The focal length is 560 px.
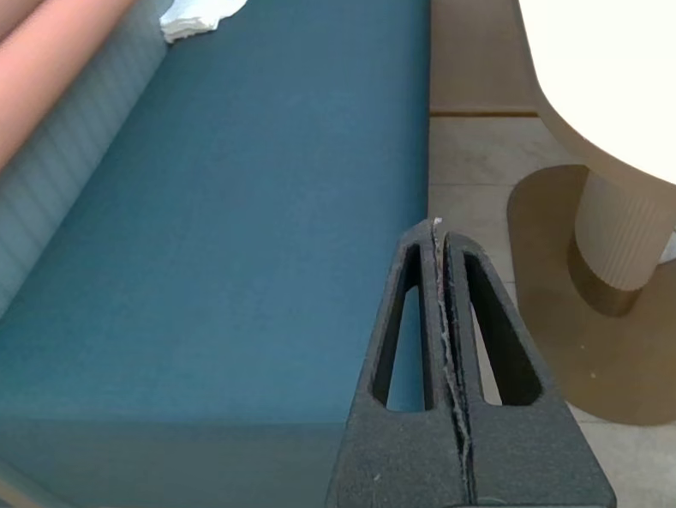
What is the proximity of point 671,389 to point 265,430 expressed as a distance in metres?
0.85

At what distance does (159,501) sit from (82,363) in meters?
0.26

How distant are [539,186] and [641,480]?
746 millimetres

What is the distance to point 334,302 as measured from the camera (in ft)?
2.06

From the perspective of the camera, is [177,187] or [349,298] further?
[177,187]

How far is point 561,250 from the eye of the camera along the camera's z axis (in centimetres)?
125.7

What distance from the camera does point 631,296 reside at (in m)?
1.09

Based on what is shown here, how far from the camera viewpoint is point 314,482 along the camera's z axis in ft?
2.13

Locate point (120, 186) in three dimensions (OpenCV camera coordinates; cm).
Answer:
(-29.9, -9.3, 79.8)

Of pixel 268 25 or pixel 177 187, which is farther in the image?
pixel 268 25

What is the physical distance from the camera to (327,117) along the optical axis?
871 millimetres

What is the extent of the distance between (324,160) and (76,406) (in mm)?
437

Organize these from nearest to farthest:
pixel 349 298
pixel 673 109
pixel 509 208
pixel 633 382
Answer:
pixel 673 109 → pixel 349 298 → pixel 633 382 → pixel 509 208

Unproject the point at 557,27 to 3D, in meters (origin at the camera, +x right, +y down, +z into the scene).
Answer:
(0.190, -0.197, 0.473)

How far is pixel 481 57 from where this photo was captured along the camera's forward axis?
151.6 cm

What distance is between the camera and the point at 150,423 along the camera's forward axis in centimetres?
54.3

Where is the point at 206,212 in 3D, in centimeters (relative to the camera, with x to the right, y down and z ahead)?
(-17.1, -5.4, 74.2)

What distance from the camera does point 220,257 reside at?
68.5 centimetres

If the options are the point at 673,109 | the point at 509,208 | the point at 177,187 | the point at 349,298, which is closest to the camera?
the point at 673,109

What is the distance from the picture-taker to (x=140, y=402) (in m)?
0.55

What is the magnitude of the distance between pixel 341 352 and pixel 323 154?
0.34 metres

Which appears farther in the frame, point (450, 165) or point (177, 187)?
point (450, 165)

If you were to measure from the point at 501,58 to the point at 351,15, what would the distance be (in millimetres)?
590
